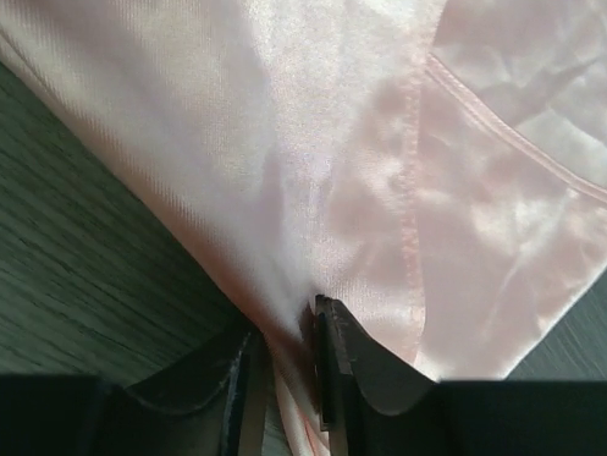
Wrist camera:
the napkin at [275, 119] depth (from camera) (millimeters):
147
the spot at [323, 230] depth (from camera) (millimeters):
158
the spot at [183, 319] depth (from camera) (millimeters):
138
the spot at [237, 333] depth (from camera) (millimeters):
108
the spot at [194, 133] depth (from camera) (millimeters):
133
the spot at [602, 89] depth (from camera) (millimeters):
259
